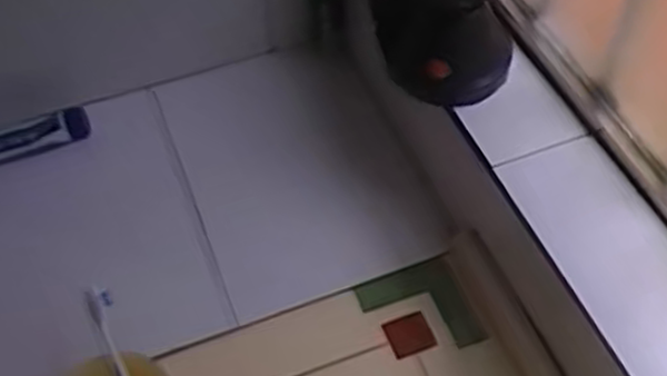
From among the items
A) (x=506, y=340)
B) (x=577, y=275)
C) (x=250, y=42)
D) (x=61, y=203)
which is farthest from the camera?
(x=250, y=42)

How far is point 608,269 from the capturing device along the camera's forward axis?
65.8cm

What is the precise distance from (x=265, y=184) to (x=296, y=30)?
189 millimetres

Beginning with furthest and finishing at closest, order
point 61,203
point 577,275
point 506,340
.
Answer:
1. point 61,203
2. point 506,340
3. point 577,275

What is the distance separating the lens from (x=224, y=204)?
856mm

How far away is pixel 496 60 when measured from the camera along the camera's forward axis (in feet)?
2.38

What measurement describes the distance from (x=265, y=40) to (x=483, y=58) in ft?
1.08

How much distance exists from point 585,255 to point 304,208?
293 mm

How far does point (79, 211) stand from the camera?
2.765ft

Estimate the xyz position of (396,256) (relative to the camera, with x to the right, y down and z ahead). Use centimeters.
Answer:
(6.0, 6.6, 81.0)

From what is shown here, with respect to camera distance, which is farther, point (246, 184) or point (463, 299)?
point (246, 184)

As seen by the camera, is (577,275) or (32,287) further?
(32,287)

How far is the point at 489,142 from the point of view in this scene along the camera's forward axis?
0.71 meters

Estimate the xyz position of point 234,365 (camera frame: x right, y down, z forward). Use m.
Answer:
(-0.085, 0.152, 0.718)

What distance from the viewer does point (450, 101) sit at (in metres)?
0.73

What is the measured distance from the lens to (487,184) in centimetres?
78.8

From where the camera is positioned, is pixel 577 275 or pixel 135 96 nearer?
pixel 577 275

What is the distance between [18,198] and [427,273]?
0.42 m

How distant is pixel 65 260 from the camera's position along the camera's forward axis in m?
0.82

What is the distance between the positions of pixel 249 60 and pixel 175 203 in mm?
191

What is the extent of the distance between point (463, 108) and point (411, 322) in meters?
0.19

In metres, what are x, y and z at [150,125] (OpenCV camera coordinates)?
(-0.193, -0.066, 0.878)

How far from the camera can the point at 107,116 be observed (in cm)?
87.3
